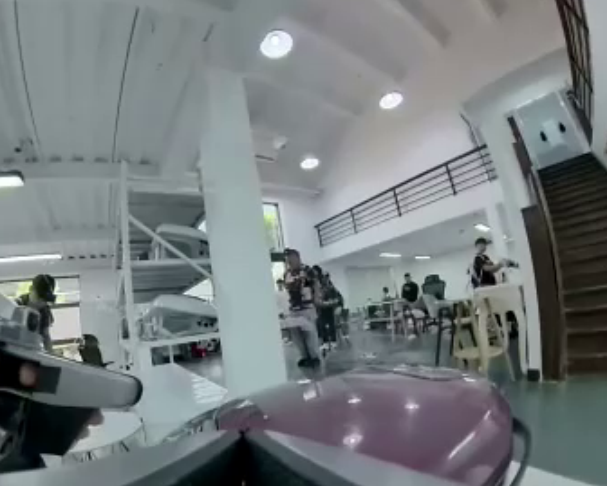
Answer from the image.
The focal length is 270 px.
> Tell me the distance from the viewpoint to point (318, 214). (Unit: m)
9.140
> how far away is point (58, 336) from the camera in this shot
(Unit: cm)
436.9
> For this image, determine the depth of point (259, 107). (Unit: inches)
252.7
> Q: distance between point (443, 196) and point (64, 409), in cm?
711.8
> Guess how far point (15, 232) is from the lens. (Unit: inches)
115.4
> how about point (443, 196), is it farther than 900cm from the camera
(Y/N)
N.
